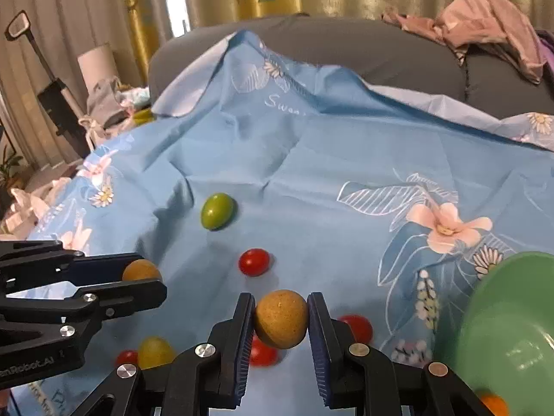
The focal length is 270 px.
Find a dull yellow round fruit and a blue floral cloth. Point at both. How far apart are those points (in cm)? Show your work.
Dull yellow round fruit: at (281, 316), depth ≈ 10.3 cm
Blue floral cloth: at (383, 200), depth ≈ 26.7 cm
Gap across the image ≈ 12.9 cm
Depth gap = 26.7 − 10.3 = 16.4 cm
Straight-line distance = √(gap across the image² + depth gap²) = √(12.9² + 16.4²) = 20.9 cm
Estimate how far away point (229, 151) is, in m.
0.359
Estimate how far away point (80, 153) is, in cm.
106.9
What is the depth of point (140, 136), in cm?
48.6
